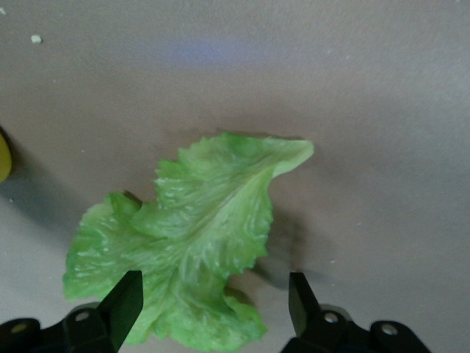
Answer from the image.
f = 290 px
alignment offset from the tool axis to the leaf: 1 centimetre left, 3 centimetres up
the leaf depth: 14 centimetres
